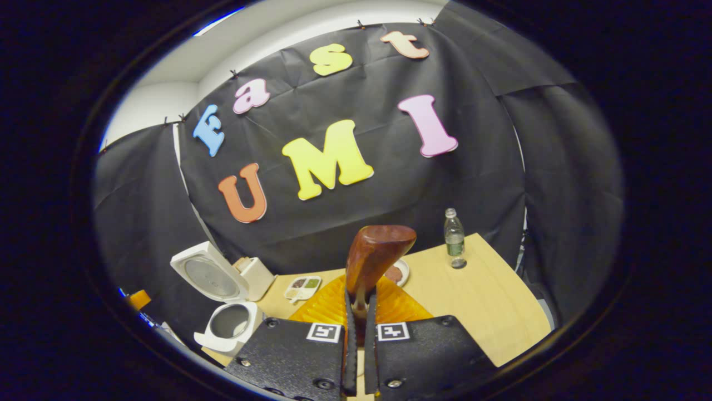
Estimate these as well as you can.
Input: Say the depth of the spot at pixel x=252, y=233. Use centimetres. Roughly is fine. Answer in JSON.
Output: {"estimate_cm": 82}
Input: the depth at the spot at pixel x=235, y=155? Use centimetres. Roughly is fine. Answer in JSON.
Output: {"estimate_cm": 75}
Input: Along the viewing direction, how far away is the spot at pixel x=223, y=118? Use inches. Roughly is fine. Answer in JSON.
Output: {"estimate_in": 27}
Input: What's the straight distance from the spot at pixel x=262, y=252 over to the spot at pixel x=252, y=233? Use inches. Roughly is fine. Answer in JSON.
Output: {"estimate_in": 5}
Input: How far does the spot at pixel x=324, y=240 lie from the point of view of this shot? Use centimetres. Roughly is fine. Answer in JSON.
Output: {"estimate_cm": 80}
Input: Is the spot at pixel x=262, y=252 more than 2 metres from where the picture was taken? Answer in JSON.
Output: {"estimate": false}
